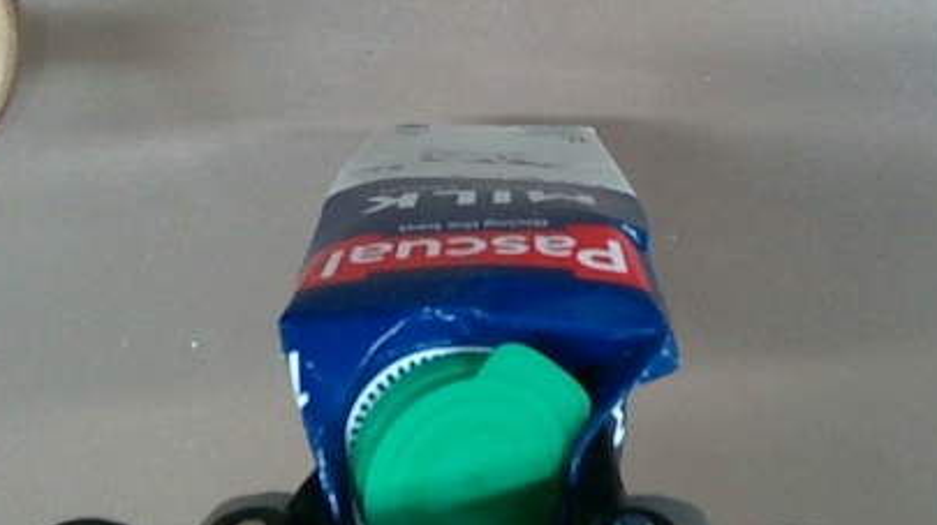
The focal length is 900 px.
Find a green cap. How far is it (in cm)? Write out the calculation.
Pixel: (461, 449)
Endpoints: (359, 431), (560, 495)
Apparent size = √((560 − 359)² + (495 − 431)²) = 211 px
Real size ≈ 2.9 cm
Distance = focal length × real size / apparent size = 900 × 2.9 / 211 = 12.4 cm
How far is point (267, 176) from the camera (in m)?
0.380
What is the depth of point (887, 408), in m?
0.400
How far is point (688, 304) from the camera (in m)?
0.391
